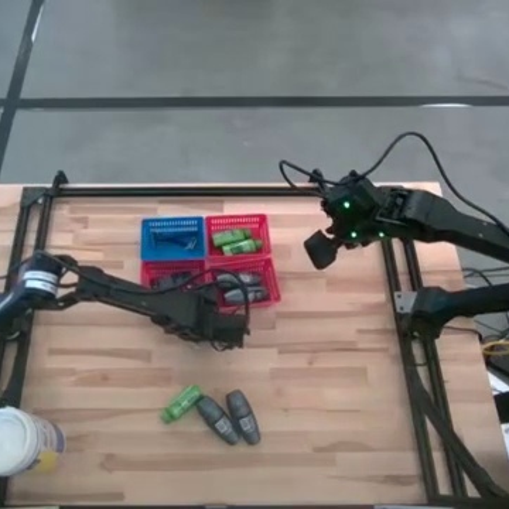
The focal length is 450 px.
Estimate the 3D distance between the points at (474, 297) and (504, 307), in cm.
5.3
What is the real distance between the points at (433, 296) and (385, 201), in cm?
27.5
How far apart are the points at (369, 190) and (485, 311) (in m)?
0.331
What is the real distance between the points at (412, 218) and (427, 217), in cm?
2.4
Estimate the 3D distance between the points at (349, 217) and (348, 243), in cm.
5.6
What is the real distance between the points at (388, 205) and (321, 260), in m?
0.158
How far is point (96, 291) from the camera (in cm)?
70.5
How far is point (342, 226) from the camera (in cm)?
84.3
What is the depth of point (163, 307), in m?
0.765
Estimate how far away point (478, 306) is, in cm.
81.1
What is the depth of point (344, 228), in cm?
83.9
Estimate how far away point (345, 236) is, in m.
0.841
